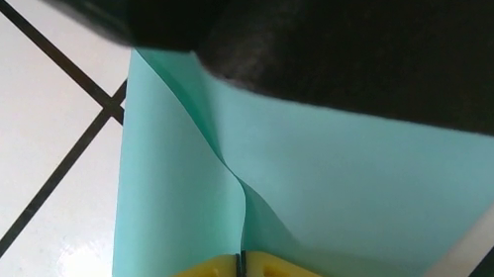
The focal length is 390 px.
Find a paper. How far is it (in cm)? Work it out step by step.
Position in the image: (359, 198)
Opposite edges: (121, 174), (490, 203)
Size in the image = sqrt((490 - 121)^2 + (203 - 174)^2) = 370 px
Real size ≈ 9.2 cm
Distance from the camera = focal length * real size / size in the image = 390 * 9.2 / 370 = 9.7 cm
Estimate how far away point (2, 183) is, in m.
0.123
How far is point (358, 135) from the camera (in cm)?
9.6
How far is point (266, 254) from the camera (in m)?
0.088
